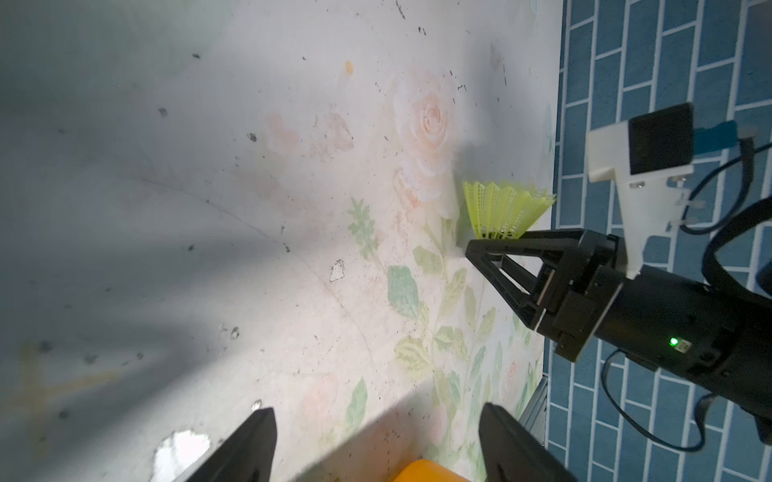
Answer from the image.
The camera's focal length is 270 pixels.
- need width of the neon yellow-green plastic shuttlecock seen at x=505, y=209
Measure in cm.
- roughly 4.0 centimeters
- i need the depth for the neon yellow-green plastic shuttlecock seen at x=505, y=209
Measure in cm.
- Somewhere near 21.1 centimeters.
